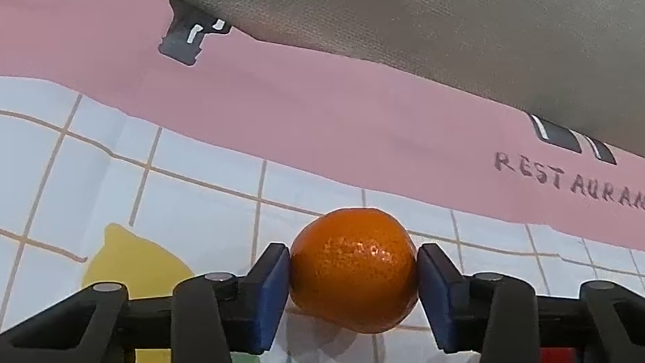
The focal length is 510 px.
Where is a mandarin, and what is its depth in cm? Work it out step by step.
Position in the image: (354, 259)
Edge pixels: (353, 208), (353, 330)
Size in pixels = 330 - 208 = 122 px
True size: about 3.8 cm
Distance from the camera = focal length * true size / size in pixels = 510 * 3.8 / 122 = 15.9 cm
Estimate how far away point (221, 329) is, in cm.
8.3
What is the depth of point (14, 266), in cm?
14.1
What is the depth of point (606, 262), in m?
0.278
